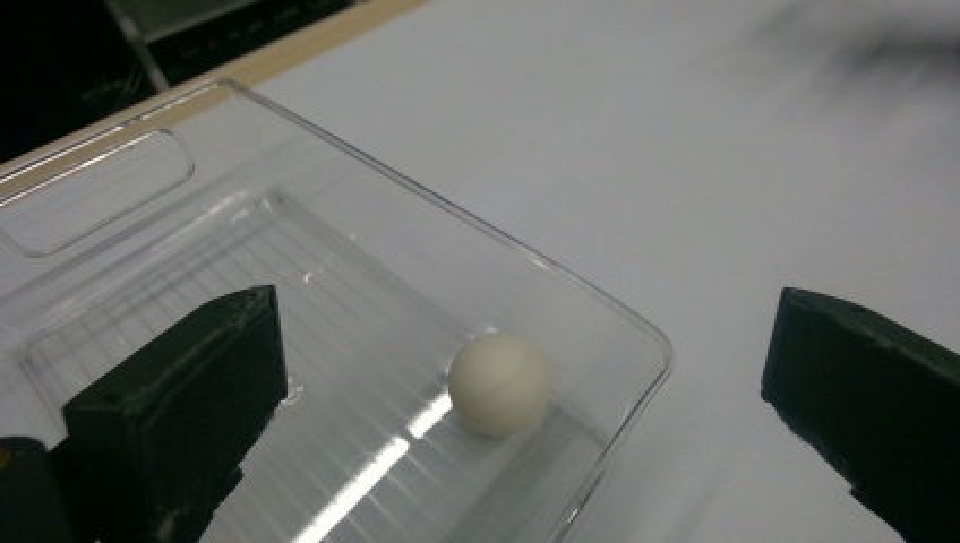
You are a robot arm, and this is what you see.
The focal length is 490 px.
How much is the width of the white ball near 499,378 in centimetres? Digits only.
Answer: 3.8
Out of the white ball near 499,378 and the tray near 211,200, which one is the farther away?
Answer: tray
